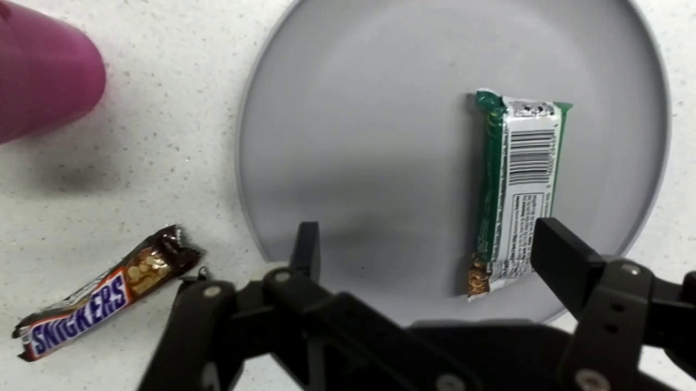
Measured from the camera, the point at (318, 375) is 0.10 metres away.
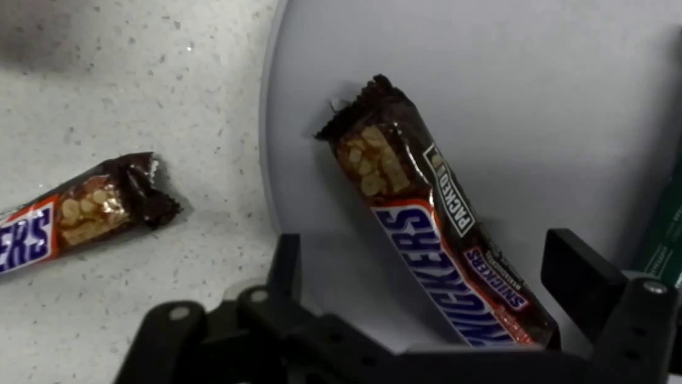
Measured from the camera, the point at (374, 130) is 0.16 metres away.
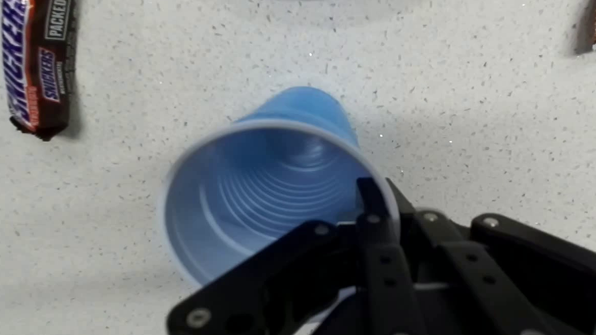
Measured from the camera, the point at (420, 95) is 0.23 metres away.
